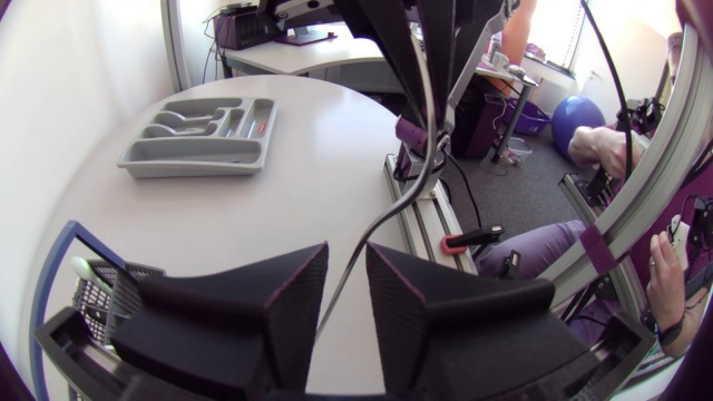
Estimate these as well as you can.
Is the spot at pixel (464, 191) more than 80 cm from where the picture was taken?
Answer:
Yes
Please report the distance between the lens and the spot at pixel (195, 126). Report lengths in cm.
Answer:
57.4
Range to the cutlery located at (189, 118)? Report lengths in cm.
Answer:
56.9
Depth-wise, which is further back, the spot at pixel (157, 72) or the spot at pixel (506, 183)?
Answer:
spot at pixel (506, 183)
